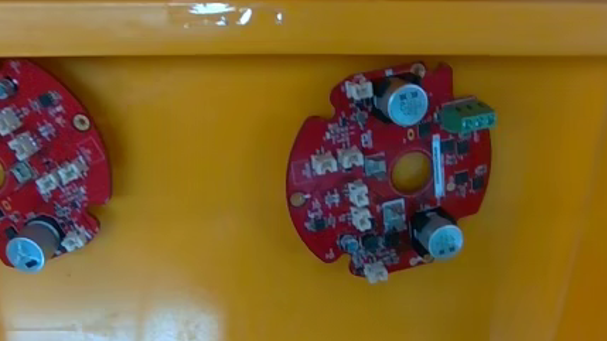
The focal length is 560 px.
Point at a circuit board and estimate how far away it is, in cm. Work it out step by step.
Pixel: (338, 184)
Opposite edges: (312, 251), (453, 97)
Apparent size = sqrt((453 - 312)^2 + (251 - 97)^2) = 209 px
Real size: about 8.6 cm
Depth = focal length * real size / apparent size = 560 * 8.6 / 209 = 23.0 cm
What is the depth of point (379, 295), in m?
0.265
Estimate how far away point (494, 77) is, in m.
0.228
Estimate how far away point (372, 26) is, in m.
0.153
